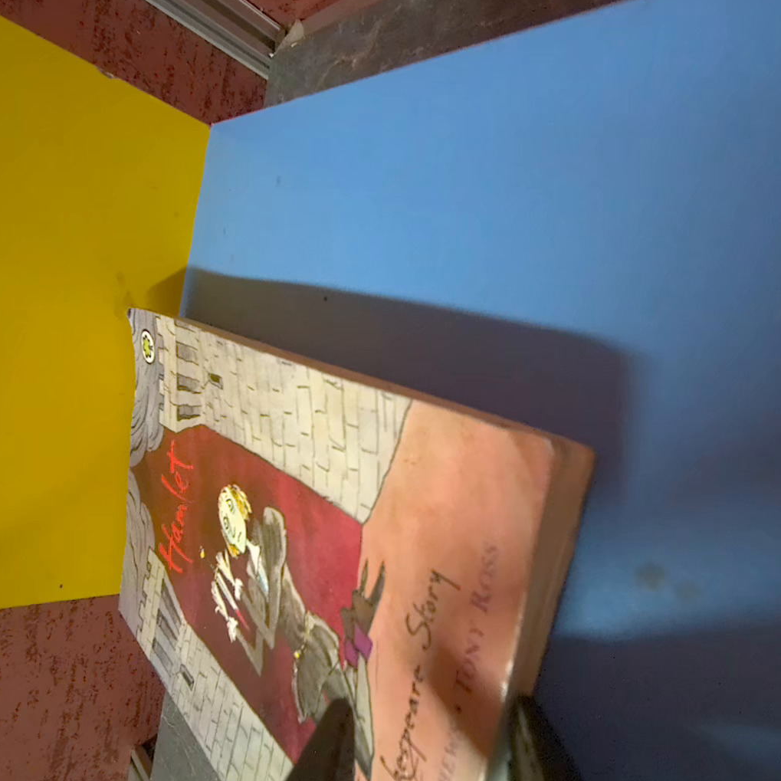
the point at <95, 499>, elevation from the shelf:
20 millimeters
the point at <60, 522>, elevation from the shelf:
32 millimeters
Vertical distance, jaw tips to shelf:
19 millimeters
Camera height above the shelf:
90 millimeters
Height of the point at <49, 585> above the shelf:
33 millimeters
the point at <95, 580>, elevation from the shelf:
16 millimeters
